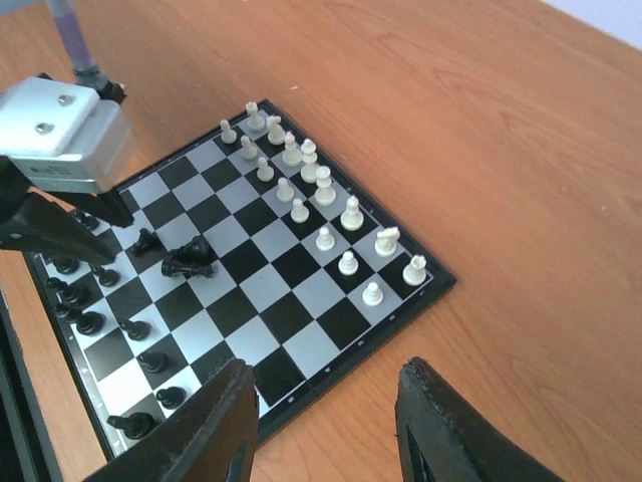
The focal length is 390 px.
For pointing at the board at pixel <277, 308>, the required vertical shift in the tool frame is down.
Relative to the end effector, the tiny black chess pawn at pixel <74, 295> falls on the left.
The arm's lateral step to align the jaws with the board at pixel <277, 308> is 4.0 cm left.
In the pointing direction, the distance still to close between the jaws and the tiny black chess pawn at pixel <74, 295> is 19.5 cm.
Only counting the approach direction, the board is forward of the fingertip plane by 18.7 cm.
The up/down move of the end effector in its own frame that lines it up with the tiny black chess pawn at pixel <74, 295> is 10.9 cm down.
